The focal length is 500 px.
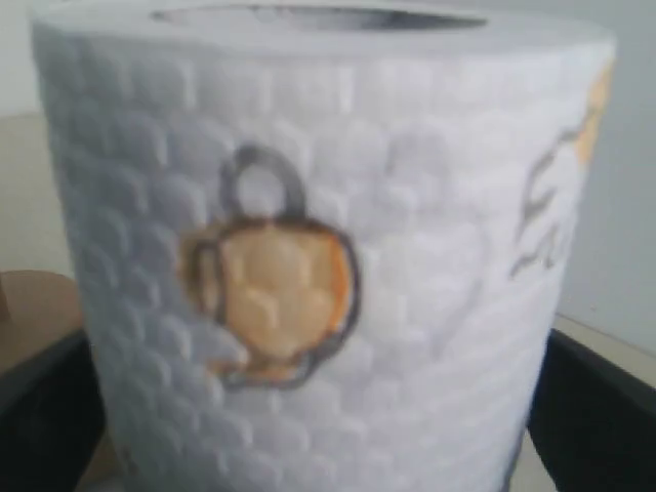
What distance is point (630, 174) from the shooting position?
0.36 m

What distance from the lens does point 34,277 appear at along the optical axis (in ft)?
1.30

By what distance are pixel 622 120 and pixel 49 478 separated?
0.39 metres

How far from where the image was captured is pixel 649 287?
0.38 metres

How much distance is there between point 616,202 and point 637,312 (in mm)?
90

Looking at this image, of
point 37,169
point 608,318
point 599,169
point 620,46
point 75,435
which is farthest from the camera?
point 37,169

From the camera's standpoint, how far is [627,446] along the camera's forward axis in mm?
84

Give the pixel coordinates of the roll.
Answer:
[328, 257]

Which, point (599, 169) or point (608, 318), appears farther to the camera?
point (608, 318)

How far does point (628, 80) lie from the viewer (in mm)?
346

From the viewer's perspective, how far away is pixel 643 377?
367 millimetres

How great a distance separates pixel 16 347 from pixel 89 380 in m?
0.27

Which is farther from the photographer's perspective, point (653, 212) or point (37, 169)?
point (37, 169)

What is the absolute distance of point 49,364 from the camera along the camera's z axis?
0.306 ft

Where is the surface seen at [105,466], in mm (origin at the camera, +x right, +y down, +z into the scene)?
(-114, 125, 262)

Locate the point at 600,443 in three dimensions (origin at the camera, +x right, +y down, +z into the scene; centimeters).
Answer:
(4.9, 3.9, 9.2)

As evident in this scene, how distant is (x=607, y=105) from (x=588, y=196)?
7.0 cm

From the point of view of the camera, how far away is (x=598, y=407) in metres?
0.09
